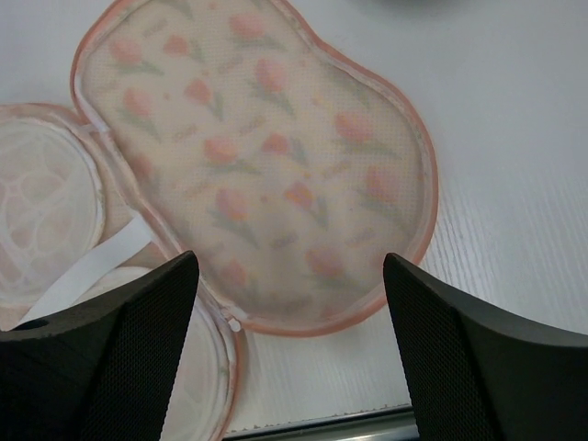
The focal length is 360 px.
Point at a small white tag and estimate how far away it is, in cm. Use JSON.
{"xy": [135, 236], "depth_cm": 26.8}
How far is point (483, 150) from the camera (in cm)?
24.8
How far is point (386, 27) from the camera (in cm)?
26.3
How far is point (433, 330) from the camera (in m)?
0.100
